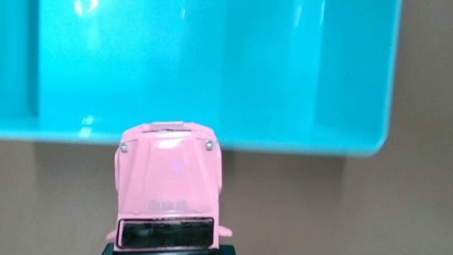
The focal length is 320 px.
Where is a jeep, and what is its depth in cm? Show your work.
Pixel: (168, 185)
Edges: (165, 122), (169, 249)
Apparent size = √((169 − 165)² + (249 − 122)²) = 127 px
Actual size ≈ 6.4 cm
Distance = focal length × actual size ÷ apparent size = 320 × 6.4 ÷ 127 = 16.1 cm
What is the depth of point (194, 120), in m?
0.334
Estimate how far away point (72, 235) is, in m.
0.331
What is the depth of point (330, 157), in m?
0.358
